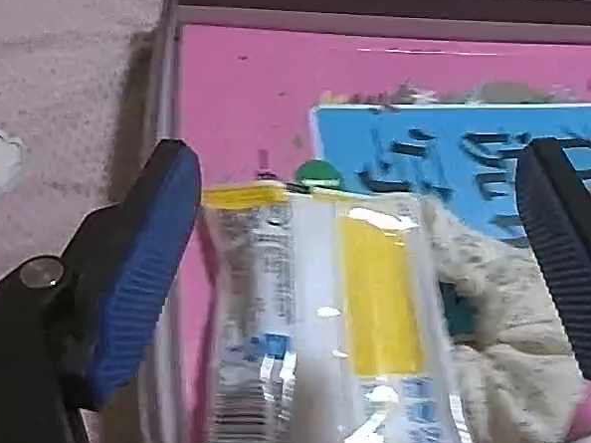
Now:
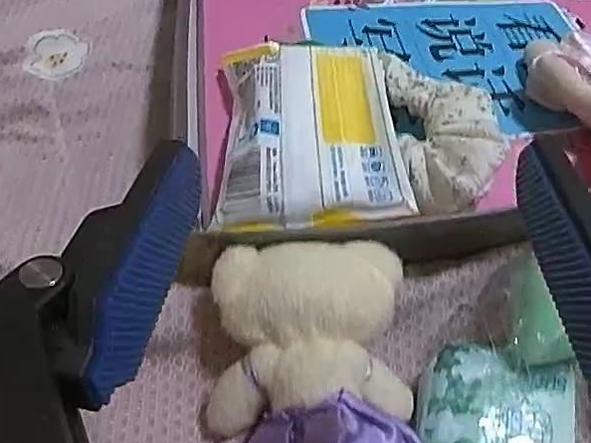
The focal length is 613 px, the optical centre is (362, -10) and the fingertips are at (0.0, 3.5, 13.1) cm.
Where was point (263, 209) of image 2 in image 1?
out of view
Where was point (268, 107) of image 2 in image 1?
[274, 311]
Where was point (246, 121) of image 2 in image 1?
[241, 321]
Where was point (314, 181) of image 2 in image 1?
[341, 431]
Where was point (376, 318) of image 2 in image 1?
out of view
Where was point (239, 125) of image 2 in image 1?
[230, 319]
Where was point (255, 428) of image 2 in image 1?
out of view
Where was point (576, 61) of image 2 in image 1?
out of view
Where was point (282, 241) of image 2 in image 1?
out of view
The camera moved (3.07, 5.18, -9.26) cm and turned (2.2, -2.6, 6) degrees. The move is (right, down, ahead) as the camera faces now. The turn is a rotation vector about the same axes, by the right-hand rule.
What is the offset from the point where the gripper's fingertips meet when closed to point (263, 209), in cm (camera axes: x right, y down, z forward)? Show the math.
Match in image 1: out of view, so can't triangulate
Estimated depth ≈ 20.9 cm
Right of the camera ≈ -3.6 cm
Down from the camera ≈ 7.9 cm
From the fingertips = (right, down, depth) - fingertips = (-3.6, 7.9, 20.9) - (0.0, 3.5, 13.1) = (-3.6, 4.4, 7.8) cm
If I closed now, would that point be between the fingertips? no
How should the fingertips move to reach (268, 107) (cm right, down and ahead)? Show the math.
Match in image 1: (274, 311)
Lens distortion: too large to triangulate
Estimated depth ≈ 24.9 cm
Right of the camera = (x - centre x) × depth / focal length = (268 - 362) × 24.9 / 613 = -3.8 cm
Down from the camera = (y - centre y) × depth / focal length = (107 - (-10)) × 24.9 / 613 = 4.8 cm
From the fingertips = (right, down, depth) - fingertips = (-3.8, 4.8, 24.9) - (0.0, 3.5, 13.1) = (-3.8, 1.3, 11.8) cm
If I closed now, would that point be between the fingertips? no
